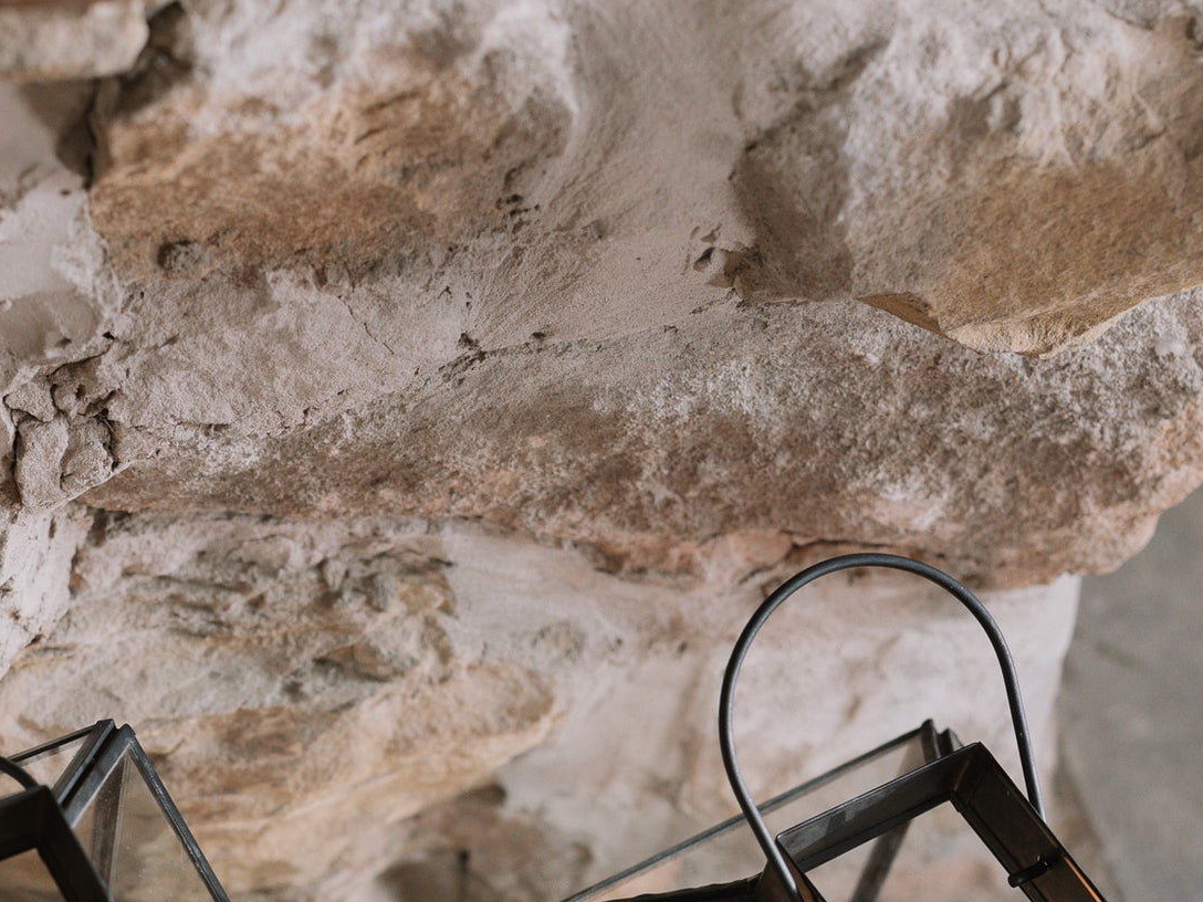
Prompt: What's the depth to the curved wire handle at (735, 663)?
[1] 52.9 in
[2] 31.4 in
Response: 2

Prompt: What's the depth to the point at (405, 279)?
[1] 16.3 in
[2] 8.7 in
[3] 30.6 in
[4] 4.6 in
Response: 3

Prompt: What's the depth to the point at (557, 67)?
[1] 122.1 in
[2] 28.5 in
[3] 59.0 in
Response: 2

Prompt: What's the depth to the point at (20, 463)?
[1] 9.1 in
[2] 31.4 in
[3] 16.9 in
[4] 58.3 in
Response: 2

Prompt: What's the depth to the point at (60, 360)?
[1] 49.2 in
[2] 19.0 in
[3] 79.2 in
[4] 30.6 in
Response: 4

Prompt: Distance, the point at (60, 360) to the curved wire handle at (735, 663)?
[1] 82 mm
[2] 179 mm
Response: 2

